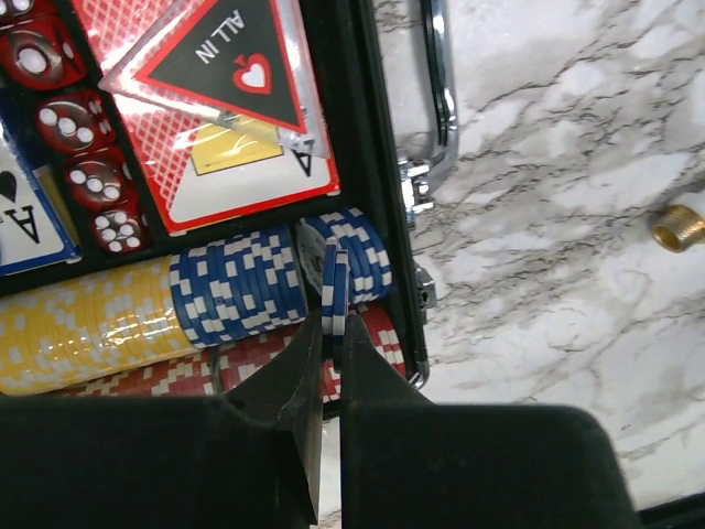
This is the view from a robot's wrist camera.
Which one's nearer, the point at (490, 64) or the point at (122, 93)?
point at (122, 93)
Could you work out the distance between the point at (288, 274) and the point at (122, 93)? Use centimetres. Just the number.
7.6
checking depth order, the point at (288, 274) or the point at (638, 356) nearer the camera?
point at (288, 274)
